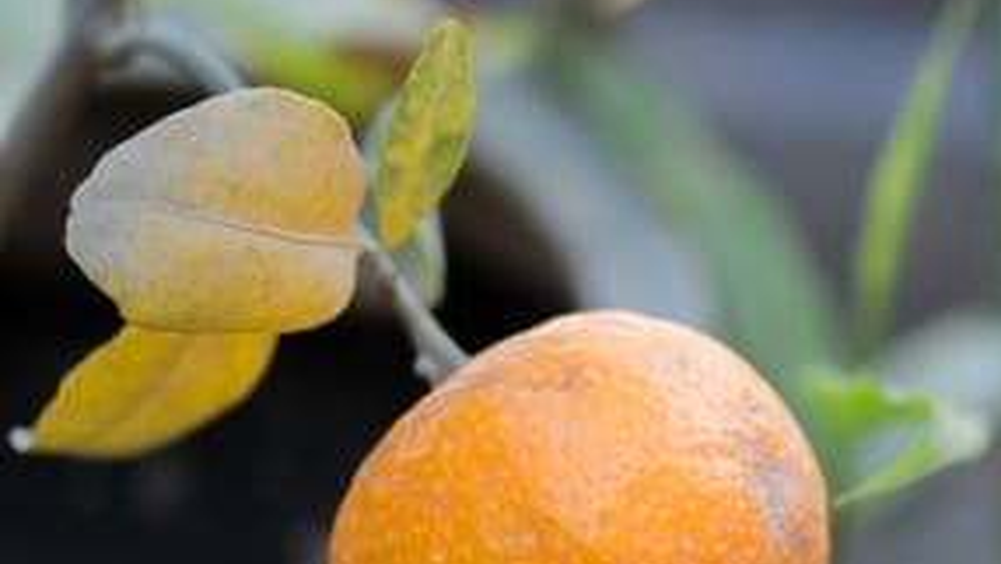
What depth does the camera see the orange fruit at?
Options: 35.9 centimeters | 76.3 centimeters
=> 35.9 centimeters
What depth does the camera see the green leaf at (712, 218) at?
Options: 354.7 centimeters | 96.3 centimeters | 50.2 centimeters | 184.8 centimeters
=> 50.2 centimeters
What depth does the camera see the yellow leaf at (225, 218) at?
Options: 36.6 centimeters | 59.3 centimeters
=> 36.6 centimeters
